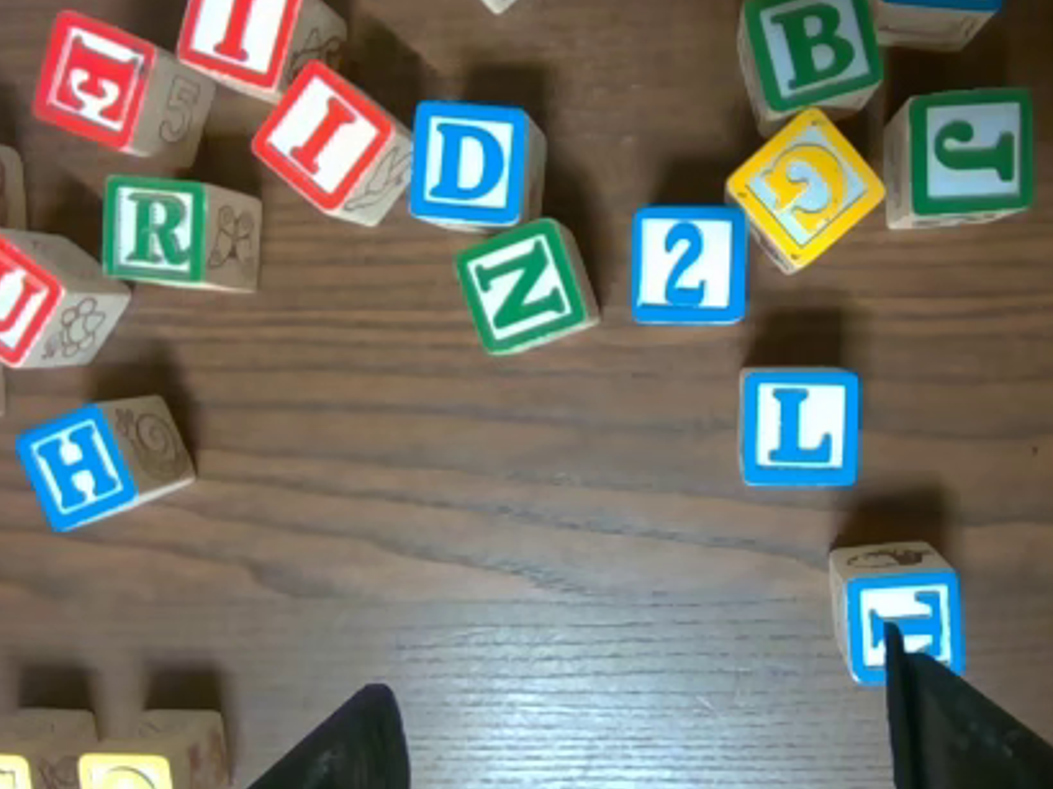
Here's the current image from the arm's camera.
Query: How wide do my fingers need to spread to hold the cube near (800, 402) (metres)?
Result: 0.031m.
Query: Planning a pinch grasp on the blue block near (692, 260): how wide is it (metres)?
Result: 0.030m.
Query: What is the depth value of the blue block near (692, 260) (metres)?
Result: 0.217m.
Query: what depth is the cube near (800, 402) at
Report lengths in metres.
Result: 0.219m.
